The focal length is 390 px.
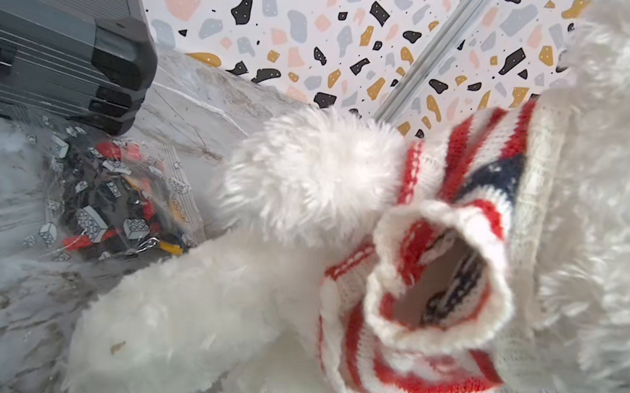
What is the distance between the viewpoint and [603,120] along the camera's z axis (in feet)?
0.361

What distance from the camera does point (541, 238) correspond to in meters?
0.110

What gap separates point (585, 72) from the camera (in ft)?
0.381

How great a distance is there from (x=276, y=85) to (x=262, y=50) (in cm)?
7.6

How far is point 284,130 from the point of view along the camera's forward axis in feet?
0.501

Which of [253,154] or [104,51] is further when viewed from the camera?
[104,51]

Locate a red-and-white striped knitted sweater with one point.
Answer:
[418, 374]

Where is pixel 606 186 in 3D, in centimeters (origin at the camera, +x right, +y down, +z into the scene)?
(8.4, -0.3, 10.3)

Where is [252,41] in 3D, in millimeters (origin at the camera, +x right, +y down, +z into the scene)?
(-99, -241, 680)

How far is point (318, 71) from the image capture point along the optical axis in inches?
30.45

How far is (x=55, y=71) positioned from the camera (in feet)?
1.058

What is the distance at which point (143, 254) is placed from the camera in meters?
0.328

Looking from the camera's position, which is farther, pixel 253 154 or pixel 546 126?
pixel 253 154

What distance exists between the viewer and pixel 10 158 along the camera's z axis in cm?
32.4

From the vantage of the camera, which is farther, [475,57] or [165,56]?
[475,57]

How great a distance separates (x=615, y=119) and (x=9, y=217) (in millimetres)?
347

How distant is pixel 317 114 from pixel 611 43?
0.101 metres

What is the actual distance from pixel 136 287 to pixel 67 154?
0.552ft
